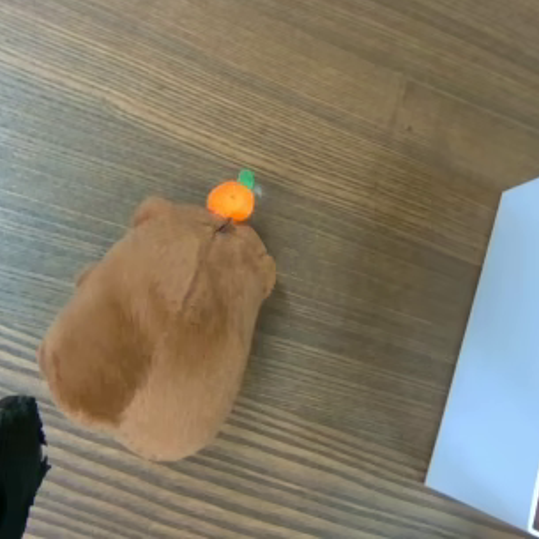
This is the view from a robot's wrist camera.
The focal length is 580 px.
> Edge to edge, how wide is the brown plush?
Around 78 mm.
